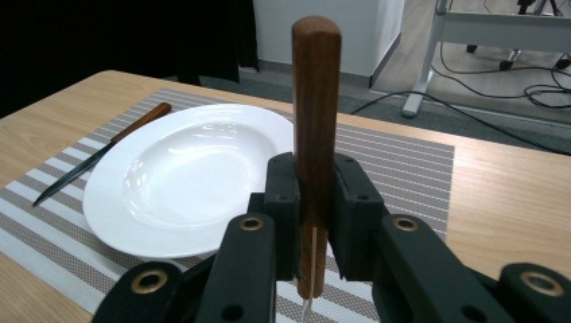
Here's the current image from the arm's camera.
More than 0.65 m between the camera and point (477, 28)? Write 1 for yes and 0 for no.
1
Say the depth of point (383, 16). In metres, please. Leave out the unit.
1.62
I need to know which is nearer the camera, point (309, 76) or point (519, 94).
point (309, 76)
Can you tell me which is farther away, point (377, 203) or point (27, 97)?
point (27, 97)
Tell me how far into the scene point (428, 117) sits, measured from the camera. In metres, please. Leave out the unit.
1.50
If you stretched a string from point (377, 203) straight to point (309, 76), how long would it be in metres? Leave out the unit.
0.04
